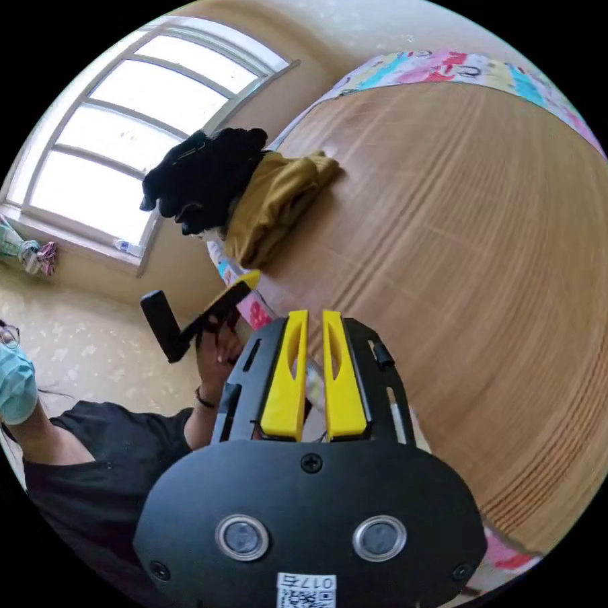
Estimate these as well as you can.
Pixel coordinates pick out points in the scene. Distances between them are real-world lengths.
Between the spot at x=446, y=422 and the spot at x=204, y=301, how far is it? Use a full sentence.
In the real scene, the spot at x=204, y=301 and the spot at x=446, y=422 are separated by 1.723m, point to point.
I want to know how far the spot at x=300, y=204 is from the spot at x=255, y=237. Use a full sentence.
The spot at x=300, y=204 and the spot at x=255, y=237 sit about 0.109m from each other.
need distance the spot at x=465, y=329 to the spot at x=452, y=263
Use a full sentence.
The distance from the spot at x=465, y=329 to the spot at x=452, y=263 is 0.067m.
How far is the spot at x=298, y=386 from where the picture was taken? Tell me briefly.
The depth of the spot at x=298, y=386 is 0.071m.
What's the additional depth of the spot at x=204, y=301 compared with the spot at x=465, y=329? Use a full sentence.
Relative to the camera, the spot at x=204, y=301 is deeper than the spot at x=465, y=329 by 1.387m.
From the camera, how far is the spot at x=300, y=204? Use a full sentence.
Judging by eye, the spot at x=300, y=204 is 0.340m from the camera.
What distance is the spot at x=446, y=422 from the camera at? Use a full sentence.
The camera sees the spot at x=446, y=422 at a depth of 0.113m.
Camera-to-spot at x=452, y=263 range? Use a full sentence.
From the viewpoint of this photo, the spot at x=452, y=263 is 0.150m away.
